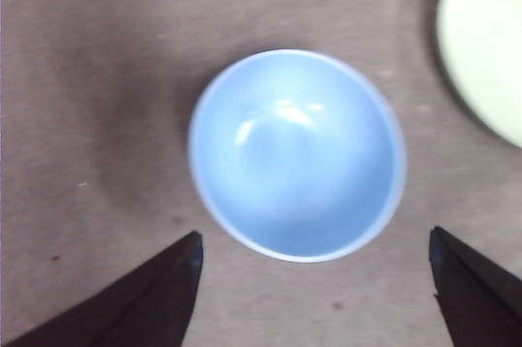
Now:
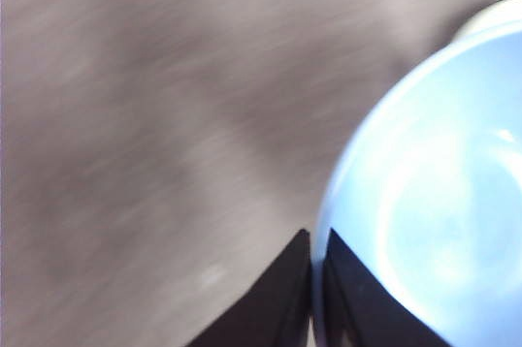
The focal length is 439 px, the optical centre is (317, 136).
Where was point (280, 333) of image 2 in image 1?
on the gripper
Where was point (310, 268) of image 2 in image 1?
on the gripper
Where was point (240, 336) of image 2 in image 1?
on the gripper
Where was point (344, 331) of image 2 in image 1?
on the gripper
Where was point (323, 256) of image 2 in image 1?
on the gripper
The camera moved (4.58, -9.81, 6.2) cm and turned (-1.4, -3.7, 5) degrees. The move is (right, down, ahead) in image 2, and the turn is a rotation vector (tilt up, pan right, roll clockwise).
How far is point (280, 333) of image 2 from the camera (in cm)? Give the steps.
Match in image 1: it moves with the camera, so can't triangulate
Depth ≈ 7.6 cm
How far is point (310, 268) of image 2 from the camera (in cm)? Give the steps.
Match in image 1: it moves with the camera, so can't triangulate
Depth ≈ 10.5 cm
